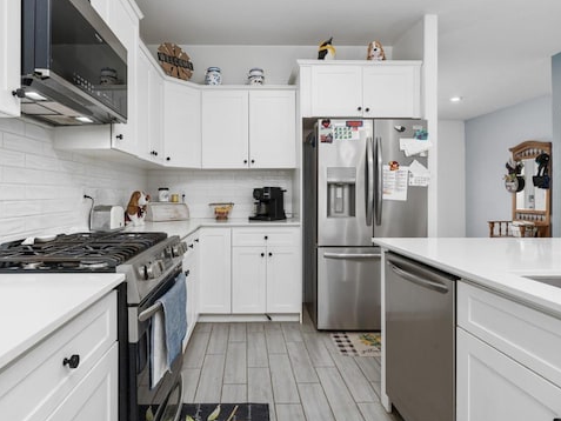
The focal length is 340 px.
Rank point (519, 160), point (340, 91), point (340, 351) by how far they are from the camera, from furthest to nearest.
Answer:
point (519, 160)
point (340, 91)
point (340, 351)

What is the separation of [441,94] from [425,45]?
3004mm

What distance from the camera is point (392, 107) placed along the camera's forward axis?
3.11 meters

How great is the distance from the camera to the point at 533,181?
19.4 feet

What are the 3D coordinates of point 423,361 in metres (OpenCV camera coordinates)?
(0.59, 0.62, 1.49)

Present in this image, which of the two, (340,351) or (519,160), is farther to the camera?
(519,160)

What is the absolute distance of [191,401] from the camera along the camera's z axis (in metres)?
1.87

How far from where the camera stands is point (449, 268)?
1.24 meters

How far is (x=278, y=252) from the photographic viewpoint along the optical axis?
3064mm

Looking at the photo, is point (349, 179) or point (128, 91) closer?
point (128, 91)

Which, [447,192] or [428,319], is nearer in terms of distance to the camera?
[428,319]

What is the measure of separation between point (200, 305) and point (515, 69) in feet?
16.4

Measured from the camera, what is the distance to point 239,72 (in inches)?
141

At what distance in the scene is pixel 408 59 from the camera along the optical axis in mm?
3341

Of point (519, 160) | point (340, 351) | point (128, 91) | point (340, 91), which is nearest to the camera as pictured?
point (128, 91)

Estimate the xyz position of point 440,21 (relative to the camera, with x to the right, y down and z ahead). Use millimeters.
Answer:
(1462, -1748, 3285)

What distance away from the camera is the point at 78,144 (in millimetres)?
1780

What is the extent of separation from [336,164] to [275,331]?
1500mm

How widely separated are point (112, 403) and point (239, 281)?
2003mm

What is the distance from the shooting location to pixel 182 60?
123 inches

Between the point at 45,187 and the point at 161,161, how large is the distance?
4.06ft

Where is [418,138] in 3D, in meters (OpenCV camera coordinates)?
(1.15, -0.61, 3.00)

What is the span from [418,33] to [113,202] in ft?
10.00
